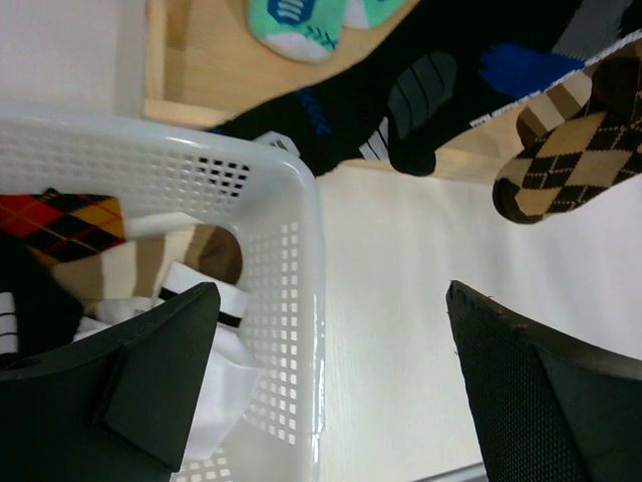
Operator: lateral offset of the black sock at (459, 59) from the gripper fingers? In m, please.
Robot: Right 0.068 m
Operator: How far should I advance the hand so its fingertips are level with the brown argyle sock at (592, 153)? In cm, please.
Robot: About 17.4 cm
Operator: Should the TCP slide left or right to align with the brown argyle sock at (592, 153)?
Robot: Right
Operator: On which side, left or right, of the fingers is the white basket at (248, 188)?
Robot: Left
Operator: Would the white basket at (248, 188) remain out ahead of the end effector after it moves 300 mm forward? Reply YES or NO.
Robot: NO
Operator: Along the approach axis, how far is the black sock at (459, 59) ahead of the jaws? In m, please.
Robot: About 0.125 m
